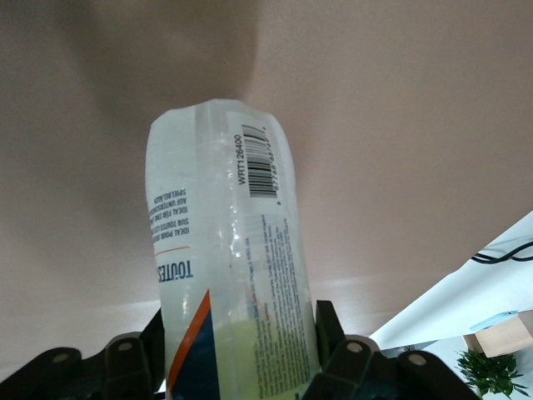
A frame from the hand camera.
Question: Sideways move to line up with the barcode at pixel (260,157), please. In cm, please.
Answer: 0.7 right

